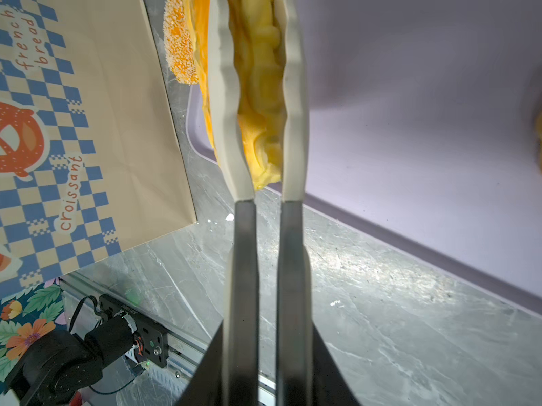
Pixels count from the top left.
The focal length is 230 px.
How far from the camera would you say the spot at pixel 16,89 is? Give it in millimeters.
I'd say 170mm.

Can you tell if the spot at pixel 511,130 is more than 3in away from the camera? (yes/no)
Yes.

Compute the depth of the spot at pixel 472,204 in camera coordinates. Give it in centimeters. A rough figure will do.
The camera is 17cm from the spot at pixel 472,204.

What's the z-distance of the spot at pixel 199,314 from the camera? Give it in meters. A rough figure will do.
I'd estimate 0.34m.

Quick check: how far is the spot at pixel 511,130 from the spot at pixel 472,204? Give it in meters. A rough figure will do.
About 0.05m.

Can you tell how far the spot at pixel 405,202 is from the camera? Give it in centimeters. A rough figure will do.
It's 19cm away.

